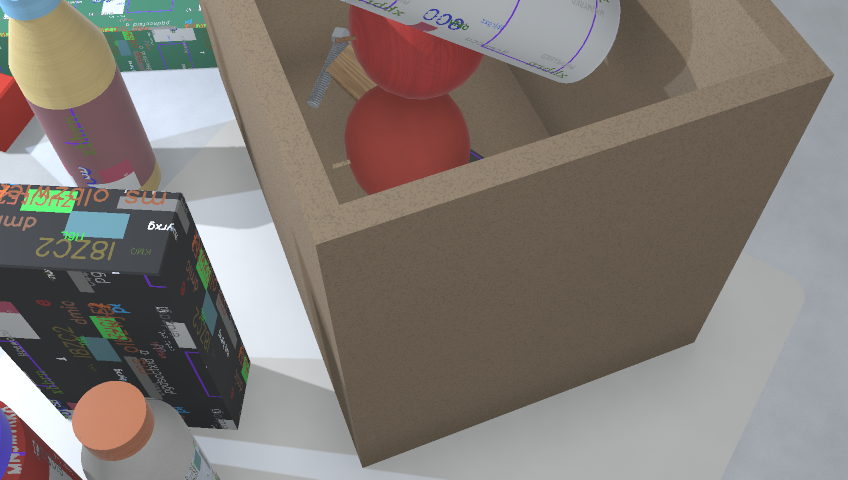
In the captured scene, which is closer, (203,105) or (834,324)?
(834,324)

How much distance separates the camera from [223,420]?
0.486m

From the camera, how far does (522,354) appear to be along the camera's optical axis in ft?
1.448

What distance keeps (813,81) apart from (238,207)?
35.6cm

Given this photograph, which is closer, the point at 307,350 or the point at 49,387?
the point at 49,387

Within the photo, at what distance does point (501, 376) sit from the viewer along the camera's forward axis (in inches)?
17.87

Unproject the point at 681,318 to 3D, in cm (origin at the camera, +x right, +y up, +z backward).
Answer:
(13.6, -4.1, -48.3)

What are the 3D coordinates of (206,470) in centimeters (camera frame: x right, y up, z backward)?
(-10.4, -11.0, -43.9)

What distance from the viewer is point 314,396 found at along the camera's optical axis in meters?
0.507

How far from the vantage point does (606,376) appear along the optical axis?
1.678 ft

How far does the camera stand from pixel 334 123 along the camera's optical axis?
1.999 feet

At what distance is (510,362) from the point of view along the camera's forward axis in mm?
444

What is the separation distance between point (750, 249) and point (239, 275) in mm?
309

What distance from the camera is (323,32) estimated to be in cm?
62.3

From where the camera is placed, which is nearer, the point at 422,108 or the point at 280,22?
the point at 422,108

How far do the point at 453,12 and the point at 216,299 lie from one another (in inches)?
6.95

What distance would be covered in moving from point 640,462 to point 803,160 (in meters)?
0.239
